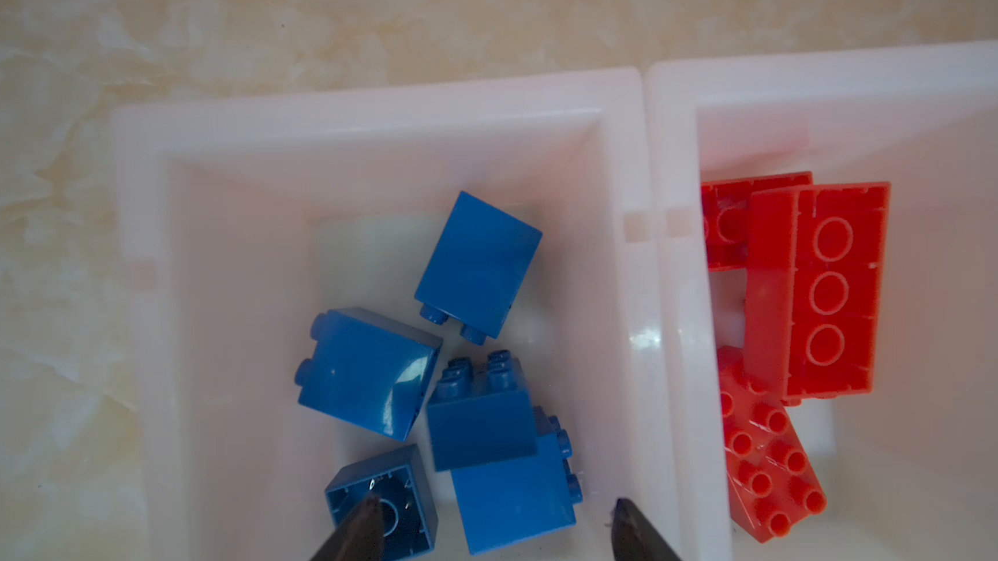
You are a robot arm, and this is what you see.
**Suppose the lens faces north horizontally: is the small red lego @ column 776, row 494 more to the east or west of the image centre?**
East.

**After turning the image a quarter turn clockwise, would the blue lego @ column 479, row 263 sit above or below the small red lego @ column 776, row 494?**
Above.

